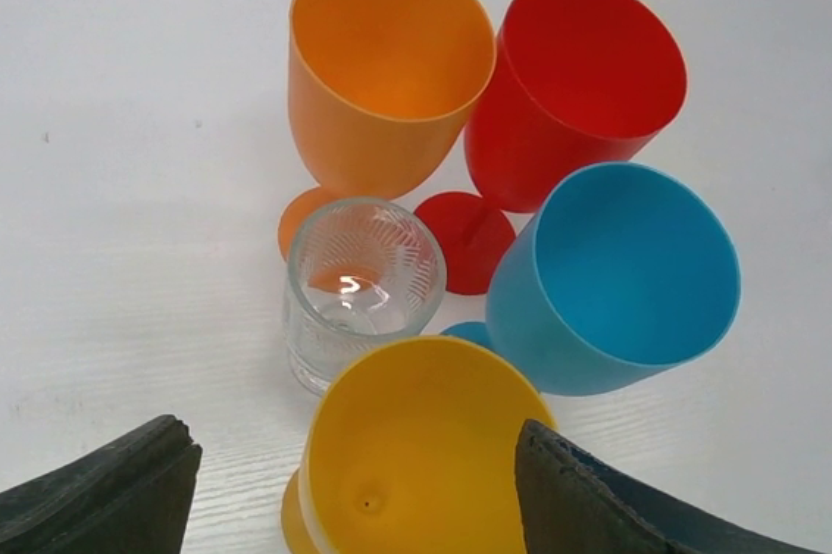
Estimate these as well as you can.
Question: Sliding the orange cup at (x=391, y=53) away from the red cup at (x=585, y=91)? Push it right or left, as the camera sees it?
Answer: left

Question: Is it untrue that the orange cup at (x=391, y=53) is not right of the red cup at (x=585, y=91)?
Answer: no

